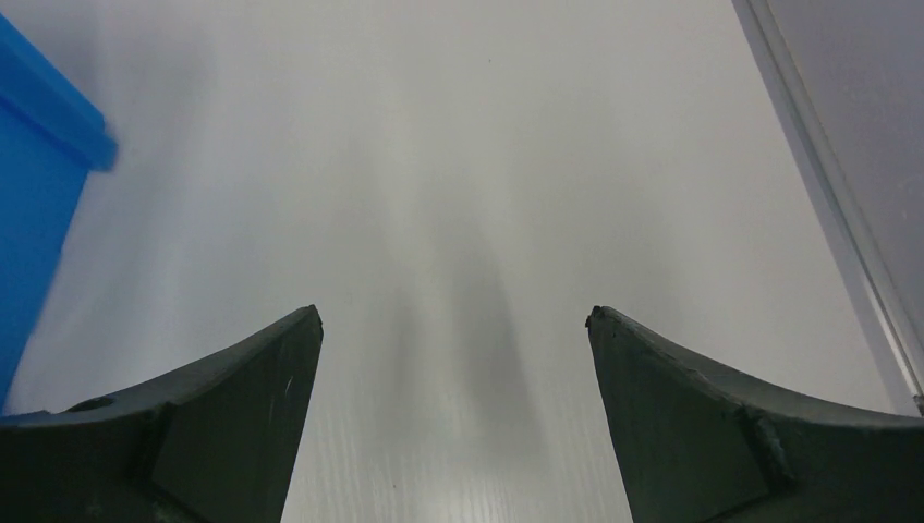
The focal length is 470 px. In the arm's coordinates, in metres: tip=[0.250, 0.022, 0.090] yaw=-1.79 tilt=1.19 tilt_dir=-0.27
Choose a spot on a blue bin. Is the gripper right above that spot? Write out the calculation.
Blue bin: at (56, 144)
Going straight down, the gripper lands at: (437, 349)
Offset right in the picture ≈ -0.180 m
Offset up in the picture ≈ 0.089 m
Picture right, in the arm's axes = (cos(yaw), sin(yaw)) = (cos(-1.79), sin(-1.79)) = (-0.217, -0.976)
Picture up, in the arm's axes = (-sin(yaw), cos(yaw)) = (0.976, -0.217)
Move = offset right × picture right + offset up × picture up = -0.180 × (-0.217, -0.976) + 0.089 × (0.976, -0.217) = (0.126, 0.156) m
Goal = tip + move = (0.250, 0.022) + (0.126, 0.156) = (0.376, 0.178) m
Length of the move = √(0.126² + 0.156²) = 0.201 m
Lined up (within 0.02 m)? 0.201 ≥ 0.02, so no
